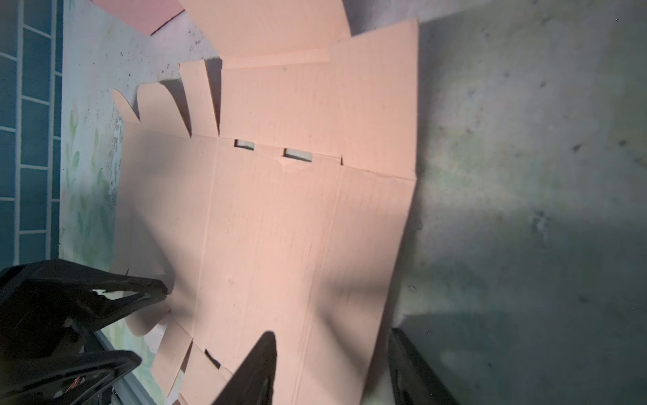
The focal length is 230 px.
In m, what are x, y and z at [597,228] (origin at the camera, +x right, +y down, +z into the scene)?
(0.078, 0.004, 0.066)

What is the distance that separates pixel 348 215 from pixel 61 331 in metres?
0.241

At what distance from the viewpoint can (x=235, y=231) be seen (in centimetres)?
15.1

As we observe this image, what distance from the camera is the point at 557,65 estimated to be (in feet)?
0.231

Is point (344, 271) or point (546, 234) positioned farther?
point (344, 271)

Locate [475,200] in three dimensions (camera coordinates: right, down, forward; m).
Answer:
(0.052, -0.004, 0.082)

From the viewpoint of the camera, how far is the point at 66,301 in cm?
17.1

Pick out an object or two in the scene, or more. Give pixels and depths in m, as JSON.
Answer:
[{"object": "cardboard", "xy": [280, 228], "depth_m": 0.129}]

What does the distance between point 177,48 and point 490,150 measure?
24.5 cm

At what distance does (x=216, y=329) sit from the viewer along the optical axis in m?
0.165

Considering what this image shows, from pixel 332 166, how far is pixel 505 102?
68 millimetres

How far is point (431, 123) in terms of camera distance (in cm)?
8.9

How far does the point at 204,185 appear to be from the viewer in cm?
17.1

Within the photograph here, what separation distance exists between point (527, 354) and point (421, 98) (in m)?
0.092

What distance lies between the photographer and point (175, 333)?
0.196 metres

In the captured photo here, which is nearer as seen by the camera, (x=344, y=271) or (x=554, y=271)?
(x=554, y=271)

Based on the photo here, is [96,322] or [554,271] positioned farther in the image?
[96,322]

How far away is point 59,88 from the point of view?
0.488 metres
